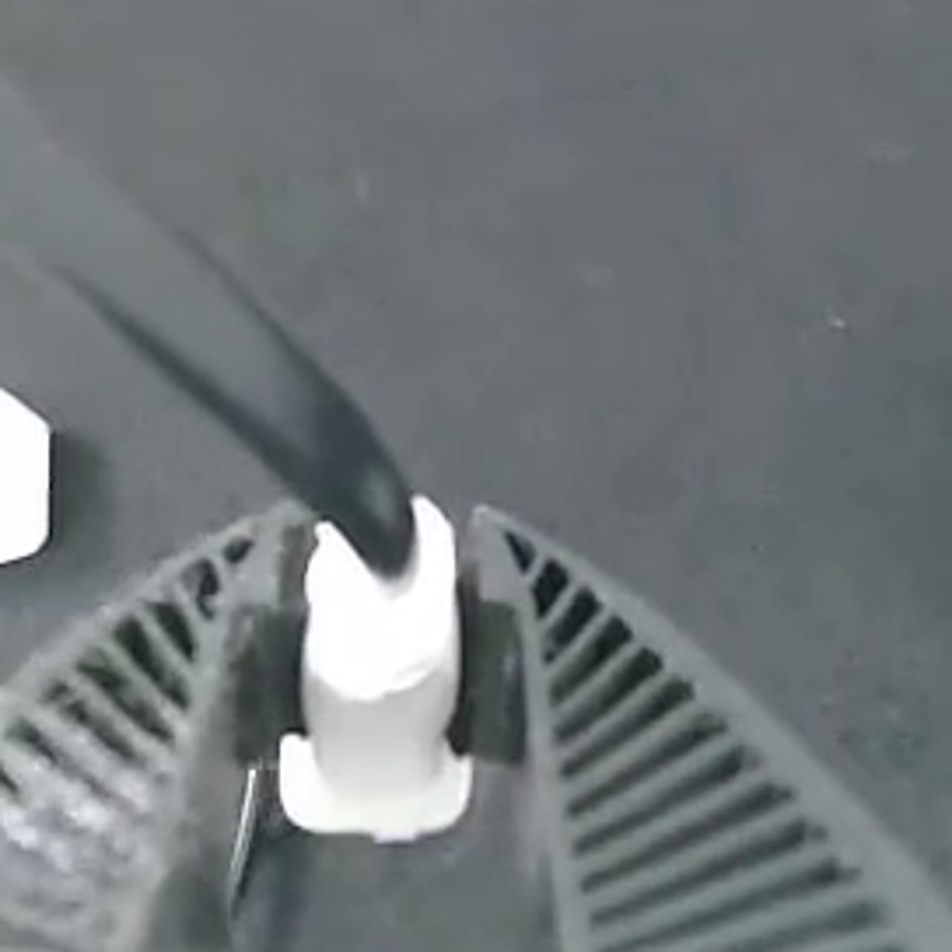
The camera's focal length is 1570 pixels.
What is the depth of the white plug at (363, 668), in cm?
11.9
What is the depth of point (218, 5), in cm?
35.4
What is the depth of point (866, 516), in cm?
25.6
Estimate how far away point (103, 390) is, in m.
0.311
